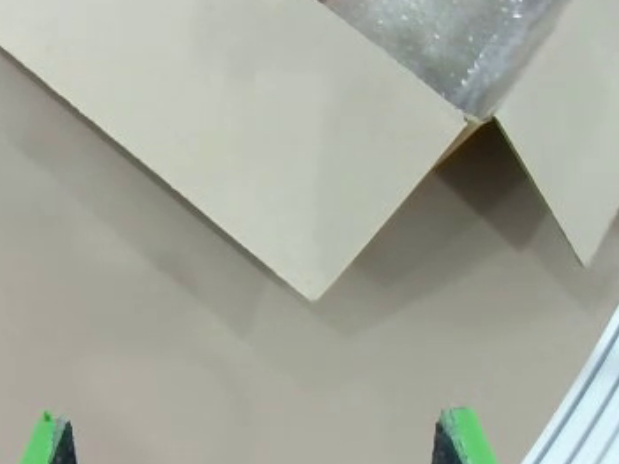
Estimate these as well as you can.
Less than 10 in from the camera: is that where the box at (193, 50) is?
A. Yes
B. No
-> B
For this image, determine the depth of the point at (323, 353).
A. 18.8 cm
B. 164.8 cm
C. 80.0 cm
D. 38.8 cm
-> D
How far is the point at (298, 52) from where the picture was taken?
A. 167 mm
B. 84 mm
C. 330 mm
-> C
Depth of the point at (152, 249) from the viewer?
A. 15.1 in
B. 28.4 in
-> A
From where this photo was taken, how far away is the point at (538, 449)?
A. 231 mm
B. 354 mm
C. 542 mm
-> C
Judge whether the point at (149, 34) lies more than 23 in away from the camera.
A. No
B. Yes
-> A
